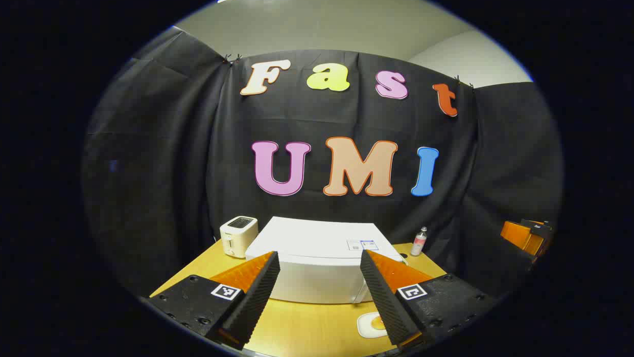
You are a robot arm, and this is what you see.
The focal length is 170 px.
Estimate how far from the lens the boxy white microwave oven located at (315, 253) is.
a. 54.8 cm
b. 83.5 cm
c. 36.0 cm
c
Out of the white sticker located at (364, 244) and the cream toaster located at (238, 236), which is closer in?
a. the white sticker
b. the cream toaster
a
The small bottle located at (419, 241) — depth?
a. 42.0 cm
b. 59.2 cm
b
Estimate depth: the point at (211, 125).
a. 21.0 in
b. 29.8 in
b
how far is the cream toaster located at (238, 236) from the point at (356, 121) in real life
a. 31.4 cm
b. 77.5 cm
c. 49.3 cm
b
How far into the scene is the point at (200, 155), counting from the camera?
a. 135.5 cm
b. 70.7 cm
b
